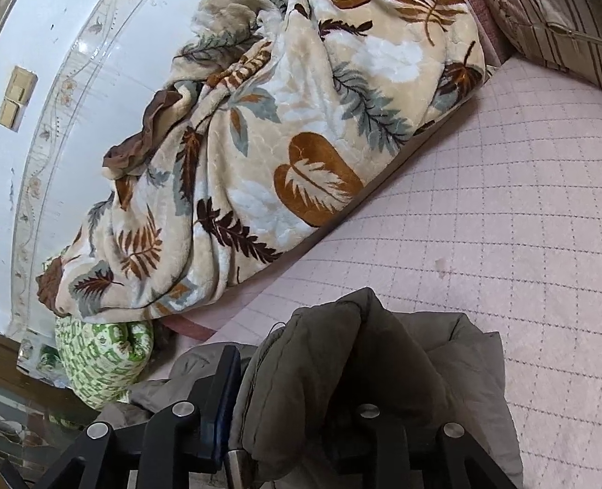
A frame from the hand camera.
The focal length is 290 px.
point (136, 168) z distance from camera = 18.7 inches.
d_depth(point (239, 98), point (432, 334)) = 6.6 inches.
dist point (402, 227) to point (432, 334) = 6.3 inches.
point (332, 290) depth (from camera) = 14.6 inches.
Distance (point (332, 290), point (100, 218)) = 20.4 inches.
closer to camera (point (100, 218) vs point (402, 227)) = Point (402, 227).
